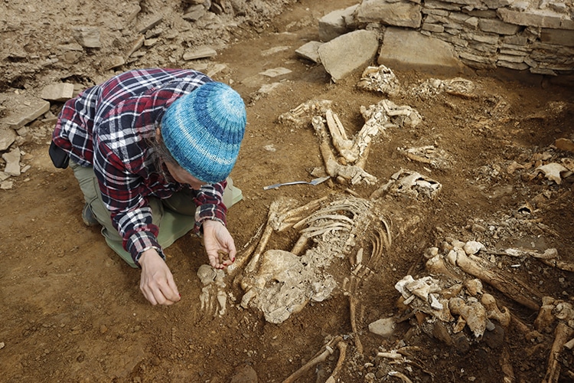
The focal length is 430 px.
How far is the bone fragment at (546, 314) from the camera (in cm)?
210.7
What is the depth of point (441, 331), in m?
2.13
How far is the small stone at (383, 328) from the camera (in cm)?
230.7
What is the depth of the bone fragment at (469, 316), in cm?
214.5
